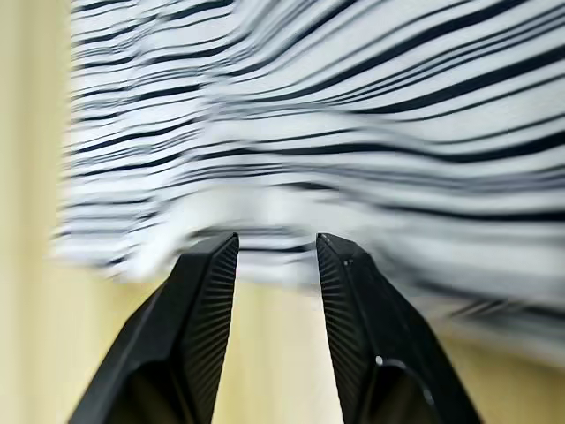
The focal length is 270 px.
Is the point at (327, 22) more than 26 centimeters from where the picture was taken? Answer in JSON.

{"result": false}

camera to the point at (131, 90) distance pls
Use centimetres. Answer in JSON.

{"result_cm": 19.4}

How far into the scene is the point at (199, 268), counting from the camera? Use centimetres. Answer in JSON.

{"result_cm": 6.8}

how far away is the point at (219, 341) from the camera in this shot
Use centimetres. Answer in JSON.

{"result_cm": 7.3}

Which is the far one, the point at (404, 68) or the point at (119, 183)? Answer in JSON.

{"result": "point at (119, 183)"}

From the camera, how far is the point at (511, 23)? Use centimetres. Answer in JSON.

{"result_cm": 9.1}

How far is the point at (511, 23) from the point at (199, 268)? Use centimetres. Answer in JSON.

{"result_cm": 13.3}

